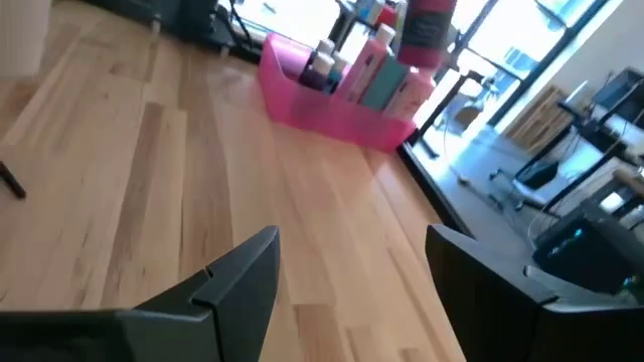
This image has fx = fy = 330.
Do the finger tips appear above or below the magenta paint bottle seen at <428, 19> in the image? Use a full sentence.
The finger tips appear below the magenta paint bottle seen at <428, 19> in the image.
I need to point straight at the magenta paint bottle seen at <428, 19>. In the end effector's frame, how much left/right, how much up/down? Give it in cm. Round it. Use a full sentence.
The alignment correction needed for the magenta paint bottle seen at <428, 19> in the end effector's frame is 5 cm right and 8 cm up.
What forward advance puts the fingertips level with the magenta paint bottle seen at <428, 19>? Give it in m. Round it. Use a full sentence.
The along-axis distance from the fingertips to the magenta paint bottle seen at <428, 19> works out to 0.14 m.
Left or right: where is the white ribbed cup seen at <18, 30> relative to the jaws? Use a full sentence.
With respect to the fingers, the white ribbed cup seen at <18, 30> is located on the left.
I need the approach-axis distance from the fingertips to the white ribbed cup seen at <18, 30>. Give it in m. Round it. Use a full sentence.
The fingertips would come level with the white ribbed cup seen at <18, 30> after a forward move of 0.21 m.
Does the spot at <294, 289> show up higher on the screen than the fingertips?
No.
